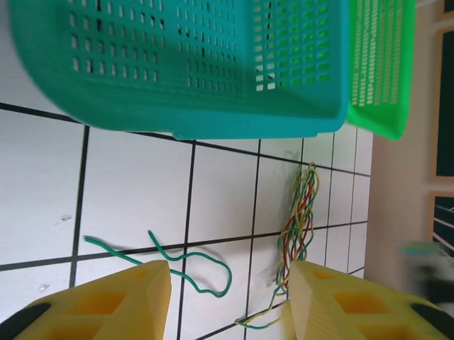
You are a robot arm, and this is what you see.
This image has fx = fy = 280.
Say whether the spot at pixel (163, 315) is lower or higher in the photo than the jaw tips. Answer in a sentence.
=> In the photo, the spot at pixel (163, 315) appears lower than the jaw tips.
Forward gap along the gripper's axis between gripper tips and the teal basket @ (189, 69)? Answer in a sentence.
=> In the gripper's forward direction, the gap from the tips to the teal basket @ (189, 69) measures 21.2 cm.
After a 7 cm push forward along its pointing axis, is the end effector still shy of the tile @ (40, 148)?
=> yes
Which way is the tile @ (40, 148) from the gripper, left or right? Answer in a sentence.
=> Relative to the gripper, the tile @ (40, 148) is on the left.
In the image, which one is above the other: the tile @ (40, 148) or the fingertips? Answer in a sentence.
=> The tile @ (40, 148) appears above the fingertips in the image.
